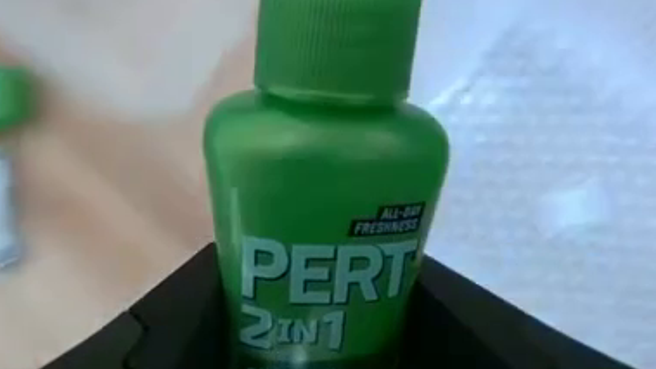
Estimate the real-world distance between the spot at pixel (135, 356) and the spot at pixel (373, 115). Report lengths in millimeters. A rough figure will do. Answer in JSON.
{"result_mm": 43}
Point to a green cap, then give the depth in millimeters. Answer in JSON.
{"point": [338, 28], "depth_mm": 74}
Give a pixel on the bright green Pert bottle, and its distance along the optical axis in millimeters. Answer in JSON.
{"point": [312, 184], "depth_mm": 75}
